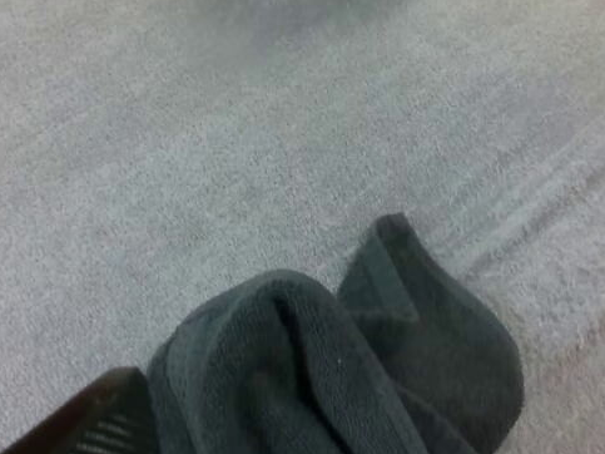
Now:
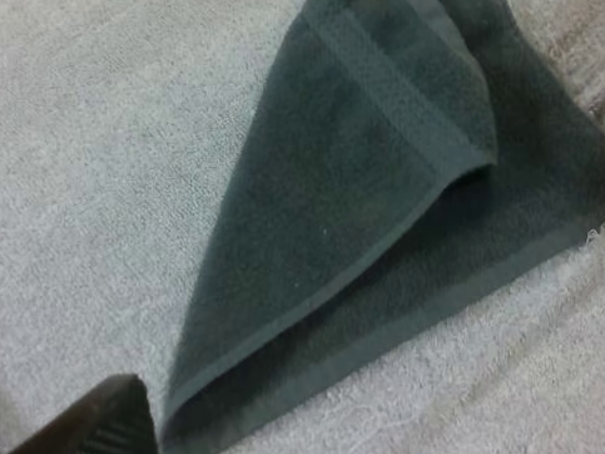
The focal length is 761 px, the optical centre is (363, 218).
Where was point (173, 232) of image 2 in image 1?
[121, 331]
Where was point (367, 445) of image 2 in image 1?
out of view
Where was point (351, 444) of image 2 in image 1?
out of view
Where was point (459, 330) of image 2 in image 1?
hidden
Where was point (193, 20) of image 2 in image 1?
[154, 123]
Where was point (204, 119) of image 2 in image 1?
[159, 219]
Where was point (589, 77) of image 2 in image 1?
[527, 194]
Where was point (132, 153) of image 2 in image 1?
[84, 250]
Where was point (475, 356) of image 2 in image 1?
out of view
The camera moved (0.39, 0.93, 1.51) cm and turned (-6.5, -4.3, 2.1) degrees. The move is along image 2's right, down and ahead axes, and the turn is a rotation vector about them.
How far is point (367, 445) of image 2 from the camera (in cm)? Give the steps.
Match in image 1: out of view, so can't triangulate
Estimated depth ≈ 34.4 cm
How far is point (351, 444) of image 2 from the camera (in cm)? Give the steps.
Match in image 1: out of view, so can't triangulate
Estimated depth ≈ 34.4 cm
